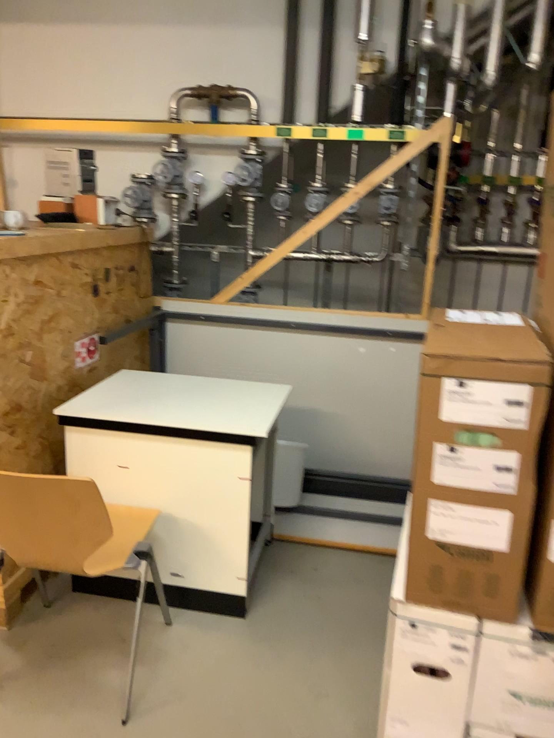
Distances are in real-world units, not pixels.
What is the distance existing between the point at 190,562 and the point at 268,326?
138cm

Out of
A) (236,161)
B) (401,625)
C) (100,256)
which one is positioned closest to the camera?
(401,625)

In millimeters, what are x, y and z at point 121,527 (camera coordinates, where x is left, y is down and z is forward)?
(522, 563, 2074)

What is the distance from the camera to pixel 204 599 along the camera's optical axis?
2.30 metres

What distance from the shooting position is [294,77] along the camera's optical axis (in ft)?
11.8

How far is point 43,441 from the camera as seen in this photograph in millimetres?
2352

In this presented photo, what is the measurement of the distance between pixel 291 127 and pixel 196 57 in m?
0.76

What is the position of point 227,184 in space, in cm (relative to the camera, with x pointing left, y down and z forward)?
(29, -106, 369)

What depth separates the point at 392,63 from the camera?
365 cm

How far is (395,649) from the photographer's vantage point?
60.5 inches

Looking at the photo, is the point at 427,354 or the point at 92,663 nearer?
the point at 427,354

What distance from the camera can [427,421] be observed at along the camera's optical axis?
1.36 m

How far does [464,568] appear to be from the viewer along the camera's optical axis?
142 cm

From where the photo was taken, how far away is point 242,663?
6.90 feet

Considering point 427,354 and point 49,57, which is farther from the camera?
point 49,57

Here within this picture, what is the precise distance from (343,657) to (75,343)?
5.19 ft

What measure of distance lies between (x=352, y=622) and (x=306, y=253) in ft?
7.48

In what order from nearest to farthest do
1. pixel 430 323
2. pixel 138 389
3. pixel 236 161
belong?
pixel 430 323 < pixel 138 389 < pixel 236 161

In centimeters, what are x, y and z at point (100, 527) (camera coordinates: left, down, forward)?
(51, 48, 178)

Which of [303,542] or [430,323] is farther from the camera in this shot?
[303,542]

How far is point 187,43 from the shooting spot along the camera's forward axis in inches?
147

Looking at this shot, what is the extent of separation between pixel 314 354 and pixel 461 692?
1.98m

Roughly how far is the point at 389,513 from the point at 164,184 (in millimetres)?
2343
